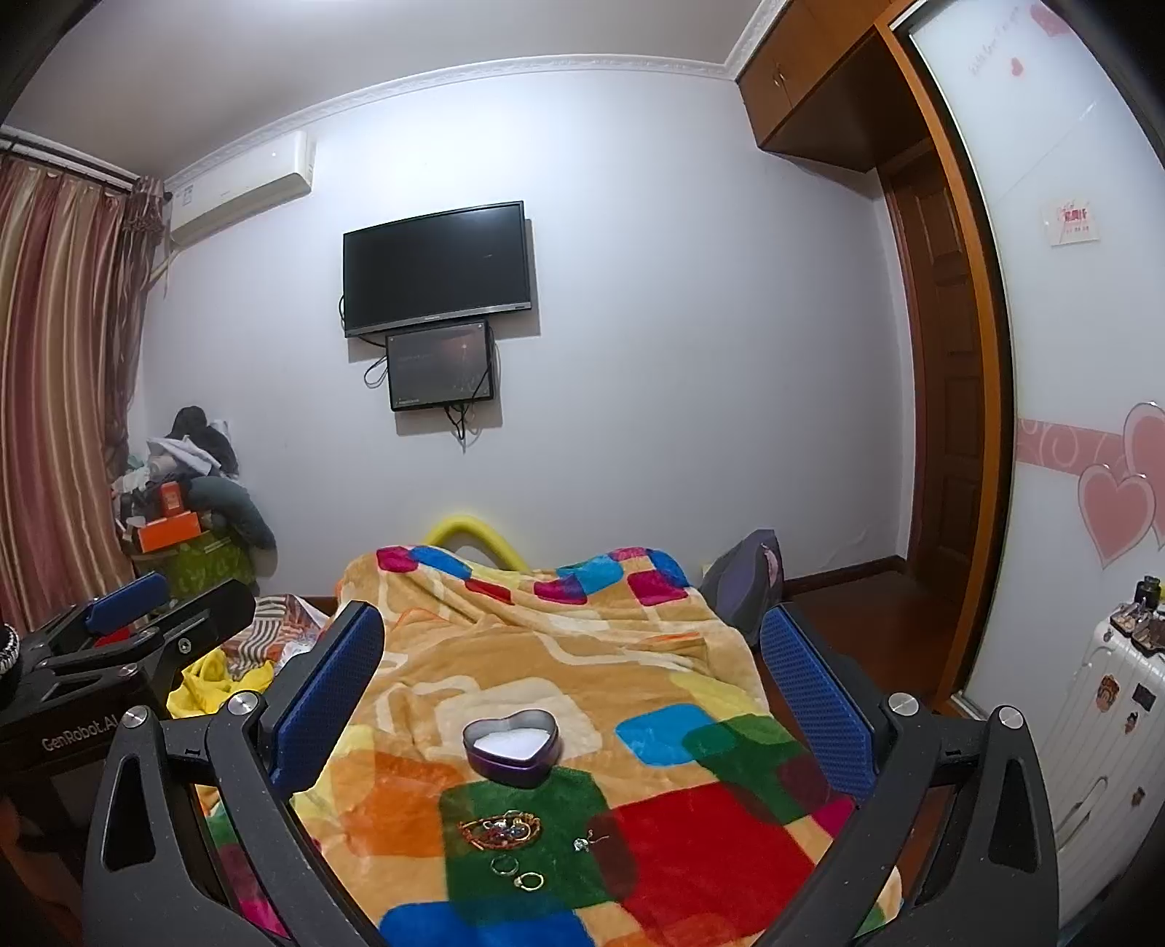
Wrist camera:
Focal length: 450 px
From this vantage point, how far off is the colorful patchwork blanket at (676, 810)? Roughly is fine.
~30 centimeters

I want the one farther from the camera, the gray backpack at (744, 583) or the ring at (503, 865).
the gray backpack

